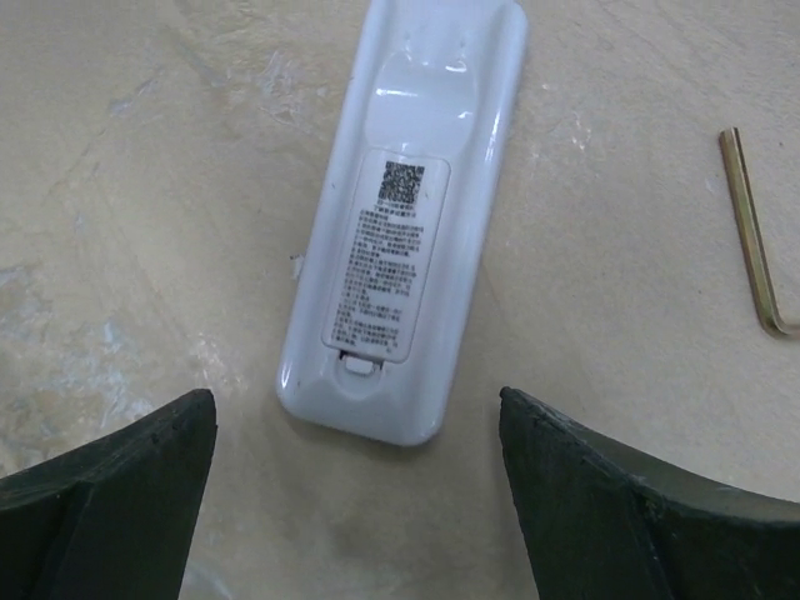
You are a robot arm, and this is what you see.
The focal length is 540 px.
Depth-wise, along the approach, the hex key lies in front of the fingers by one centimetre.
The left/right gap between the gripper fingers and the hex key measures twelve centimetres to the right.
